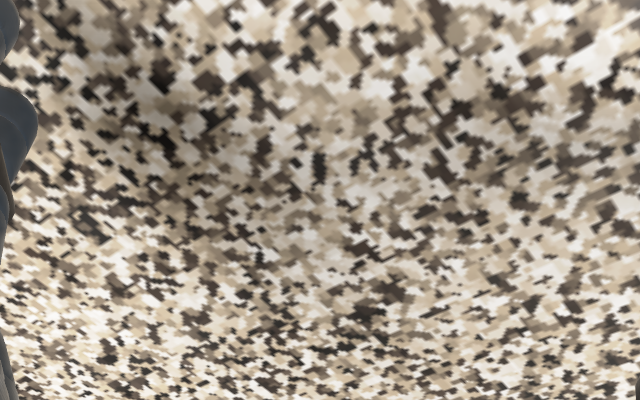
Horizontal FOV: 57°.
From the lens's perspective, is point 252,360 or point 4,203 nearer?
point 4,203

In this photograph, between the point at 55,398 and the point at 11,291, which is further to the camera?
the point at 55,398

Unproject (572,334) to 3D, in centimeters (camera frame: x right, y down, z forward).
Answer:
(8.5, 4.5, 19.9)

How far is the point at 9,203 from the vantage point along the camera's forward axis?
0.378ft

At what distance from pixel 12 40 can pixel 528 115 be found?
118 millimetres

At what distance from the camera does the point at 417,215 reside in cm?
17.3

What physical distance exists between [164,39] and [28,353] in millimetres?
152

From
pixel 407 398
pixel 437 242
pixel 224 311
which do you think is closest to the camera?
pixel 437 242

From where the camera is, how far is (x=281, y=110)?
0.15 meters

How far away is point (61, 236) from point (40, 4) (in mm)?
77

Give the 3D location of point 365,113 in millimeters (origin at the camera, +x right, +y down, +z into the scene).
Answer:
(12, -22, 154)

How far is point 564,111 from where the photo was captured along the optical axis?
149mm

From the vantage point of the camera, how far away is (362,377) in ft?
0.73

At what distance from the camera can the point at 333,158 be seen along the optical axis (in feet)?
0.54

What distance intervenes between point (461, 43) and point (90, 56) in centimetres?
9.2

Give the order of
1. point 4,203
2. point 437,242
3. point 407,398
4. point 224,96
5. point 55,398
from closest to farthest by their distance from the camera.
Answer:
point 4,203 < point 224,96 < point 437,242 < point 407,398 < point 55,398

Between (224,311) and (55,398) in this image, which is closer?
(224,311)

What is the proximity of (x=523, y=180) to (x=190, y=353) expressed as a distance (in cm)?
13.6

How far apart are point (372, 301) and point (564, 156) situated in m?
0.08

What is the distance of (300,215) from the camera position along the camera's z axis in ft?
0.58

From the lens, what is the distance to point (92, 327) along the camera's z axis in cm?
21.8

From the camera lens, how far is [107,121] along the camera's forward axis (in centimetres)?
16.2

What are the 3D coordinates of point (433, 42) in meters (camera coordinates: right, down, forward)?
(0.027, -0.037, 0.141)
